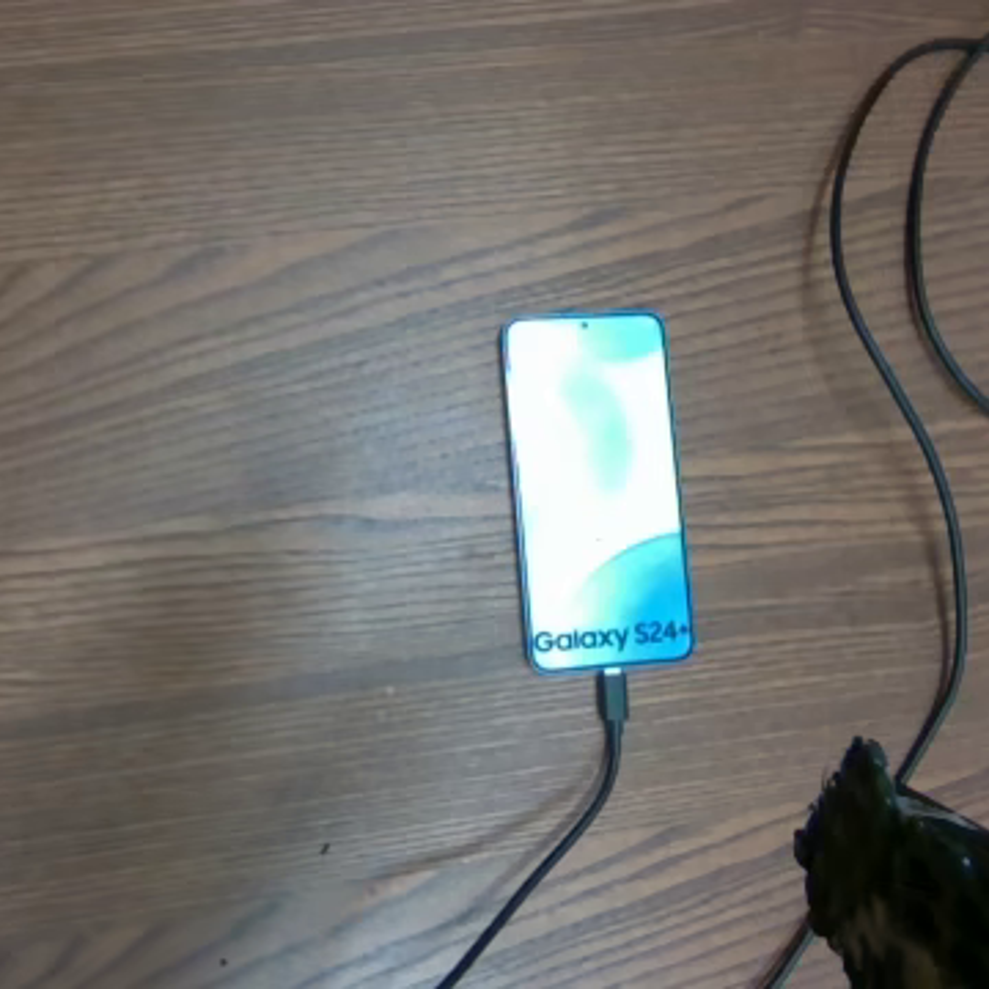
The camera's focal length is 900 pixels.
- The phone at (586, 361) — how far ahead of the fingertips along the approach axis? In millimeters, please. Format: JSON
- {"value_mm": 317}
- Where is the phone left-right relative to the gripper fingers, and how far? In millimeters, please. Format: JSON Use signs: + is right.
- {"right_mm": 80}
